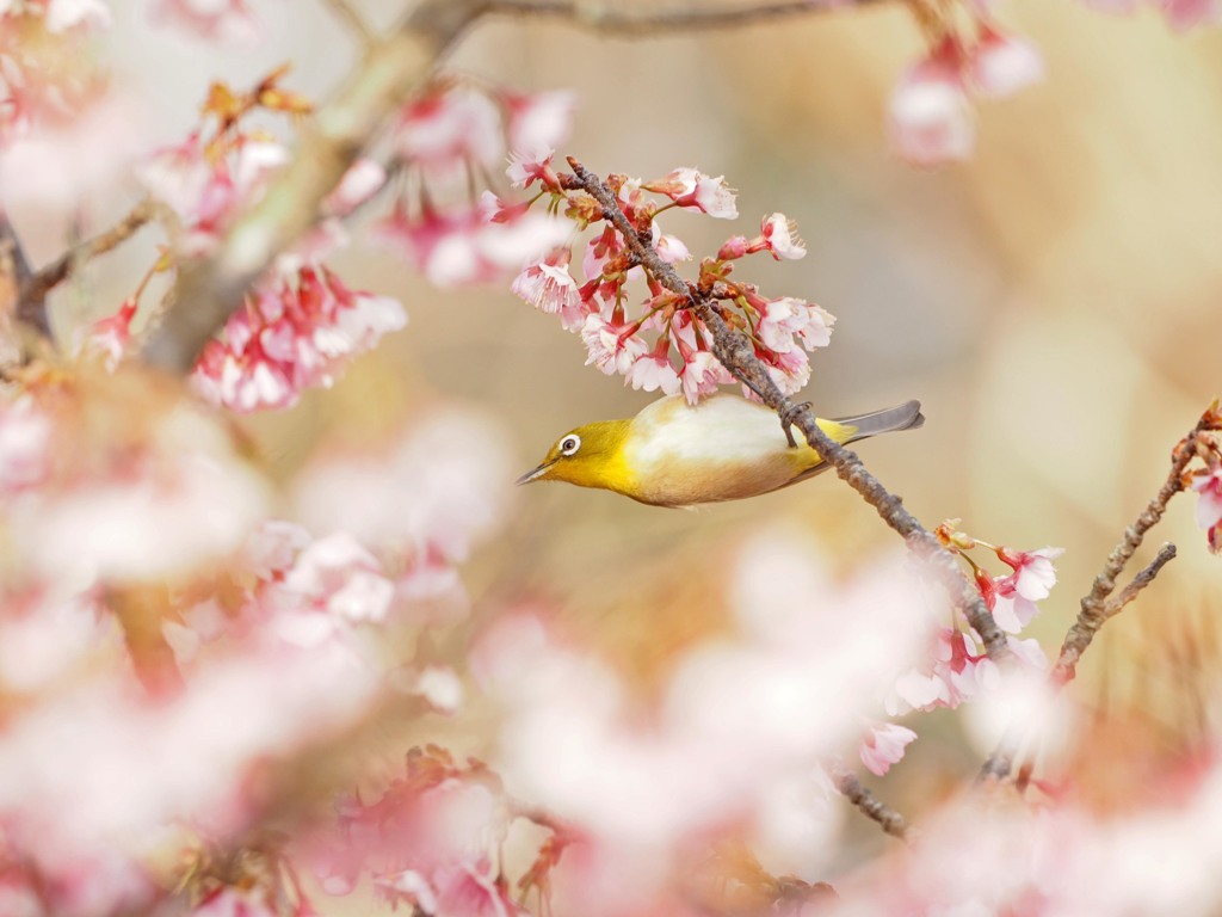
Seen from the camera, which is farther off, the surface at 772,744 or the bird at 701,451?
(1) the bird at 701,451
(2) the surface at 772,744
1
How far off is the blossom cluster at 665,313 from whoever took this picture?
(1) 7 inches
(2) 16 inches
2
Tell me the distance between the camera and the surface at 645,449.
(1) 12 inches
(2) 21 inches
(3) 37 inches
2
